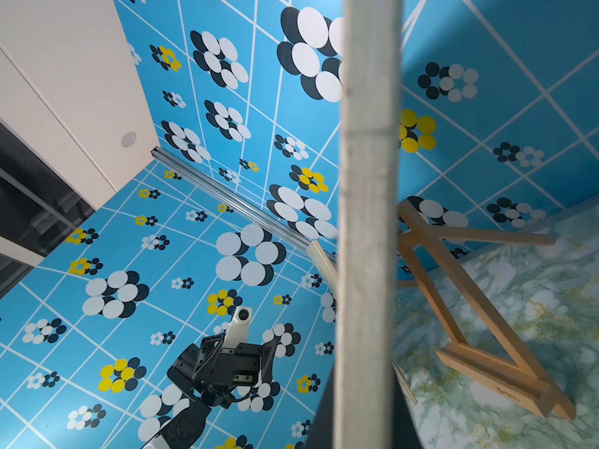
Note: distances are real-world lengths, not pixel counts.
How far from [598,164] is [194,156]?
1001 mm

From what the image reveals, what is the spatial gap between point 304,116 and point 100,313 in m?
0.766

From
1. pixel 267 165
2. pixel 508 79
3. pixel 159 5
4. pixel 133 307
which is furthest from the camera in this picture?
pixel 133 307

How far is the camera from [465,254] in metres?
0.575

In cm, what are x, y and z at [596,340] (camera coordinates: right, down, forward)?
(32.3, 12.0, 25.5)

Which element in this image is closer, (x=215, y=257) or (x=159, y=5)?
(x=159, y=5)

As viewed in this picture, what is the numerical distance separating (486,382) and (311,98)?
496mm

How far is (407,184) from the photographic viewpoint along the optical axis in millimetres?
541

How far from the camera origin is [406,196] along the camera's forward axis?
0.567 m

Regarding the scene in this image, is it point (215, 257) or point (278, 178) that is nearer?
point (278, 178)

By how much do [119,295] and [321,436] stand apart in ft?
3.237

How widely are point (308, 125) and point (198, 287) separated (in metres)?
0.610

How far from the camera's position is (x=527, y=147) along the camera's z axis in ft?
1.165

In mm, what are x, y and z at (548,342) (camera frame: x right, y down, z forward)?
(315, 141, 307)

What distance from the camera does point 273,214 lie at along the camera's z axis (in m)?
0.976

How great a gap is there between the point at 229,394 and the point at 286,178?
47.7cm

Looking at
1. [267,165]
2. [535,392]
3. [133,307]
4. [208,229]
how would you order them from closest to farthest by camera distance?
1. [535,392]
2. [267,165]
3. [133,307]
4. [208,229]

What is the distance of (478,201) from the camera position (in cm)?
47.0

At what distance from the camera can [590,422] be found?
233 mm

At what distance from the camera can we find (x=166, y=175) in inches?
40.79

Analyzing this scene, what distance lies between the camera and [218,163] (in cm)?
91.2

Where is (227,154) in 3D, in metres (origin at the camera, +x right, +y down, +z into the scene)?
(-0.197, -0.192, 0.842)
